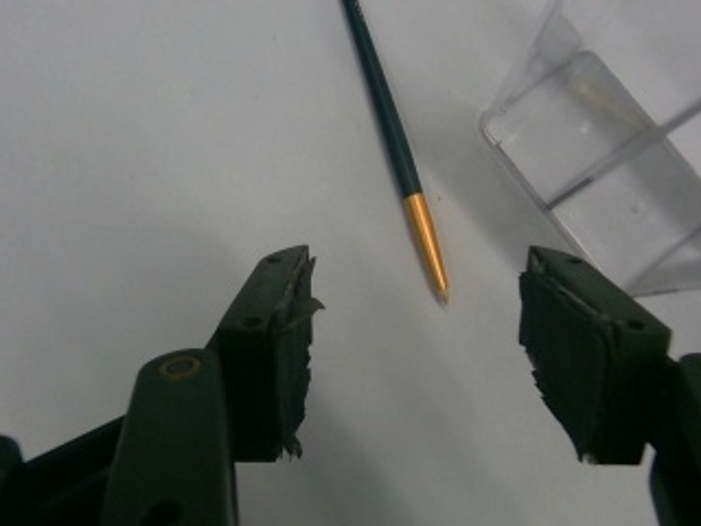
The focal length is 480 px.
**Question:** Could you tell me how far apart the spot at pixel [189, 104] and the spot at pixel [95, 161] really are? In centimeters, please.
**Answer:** 4.1 centimetres.

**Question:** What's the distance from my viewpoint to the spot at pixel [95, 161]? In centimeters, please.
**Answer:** 18.0 centimetres.

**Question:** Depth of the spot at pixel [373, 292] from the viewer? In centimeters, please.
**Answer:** 17.0 centimetres.

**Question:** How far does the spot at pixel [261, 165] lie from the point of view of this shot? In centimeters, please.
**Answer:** 17.8 centimetres.

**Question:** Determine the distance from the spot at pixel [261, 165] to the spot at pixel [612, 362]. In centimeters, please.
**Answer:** 14.0 centimetres.

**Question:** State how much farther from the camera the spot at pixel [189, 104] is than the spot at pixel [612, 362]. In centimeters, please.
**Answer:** 11.3 centimetres.

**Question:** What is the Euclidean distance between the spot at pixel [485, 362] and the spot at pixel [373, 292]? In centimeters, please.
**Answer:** 4.6 centimetres.

